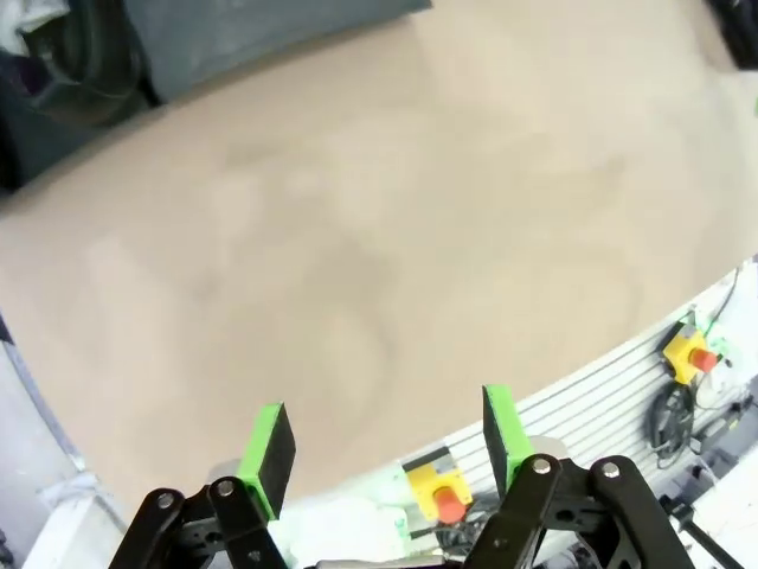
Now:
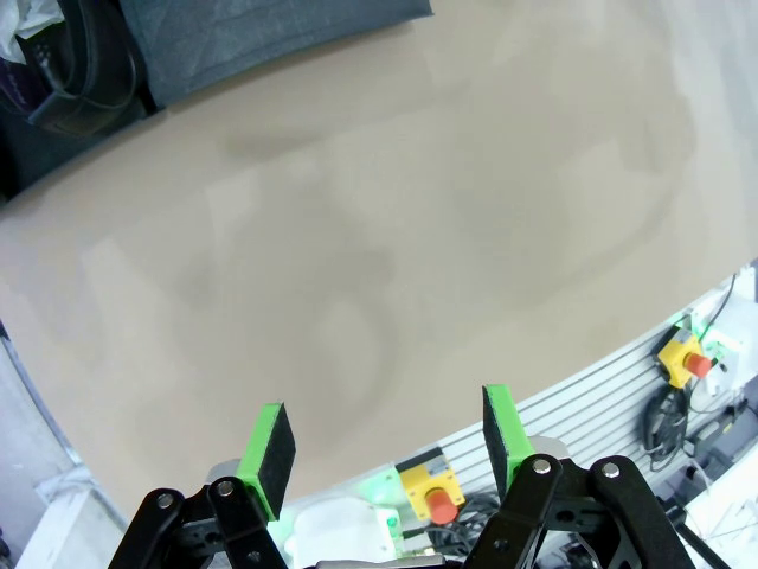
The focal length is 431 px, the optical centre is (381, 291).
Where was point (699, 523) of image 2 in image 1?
[706, 521]
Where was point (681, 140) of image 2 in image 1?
[682, 133]
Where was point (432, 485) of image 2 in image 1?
[440, 484]
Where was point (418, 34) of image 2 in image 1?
[419, 29]
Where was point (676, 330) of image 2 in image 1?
[681, 325]
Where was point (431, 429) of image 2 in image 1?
[434, 428]
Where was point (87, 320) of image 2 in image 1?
[88, 317]
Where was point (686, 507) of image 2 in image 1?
[693, 505]
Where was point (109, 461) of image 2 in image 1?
[111, 461]
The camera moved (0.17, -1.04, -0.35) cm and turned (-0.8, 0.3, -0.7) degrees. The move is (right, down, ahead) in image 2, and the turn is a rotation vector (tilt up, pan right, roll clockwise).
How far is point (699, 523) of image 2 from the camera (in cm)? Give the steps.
Same point in image 1: (706, 521)
Lens distortion: too large to triangulate
Estimated depth: about 66.6 cm
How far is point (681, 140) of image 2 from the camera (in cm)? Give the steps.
Same point in image 1: (682, 133)
Lens distortion: too large to triangulate
Estimated depth: about 41.6 cm
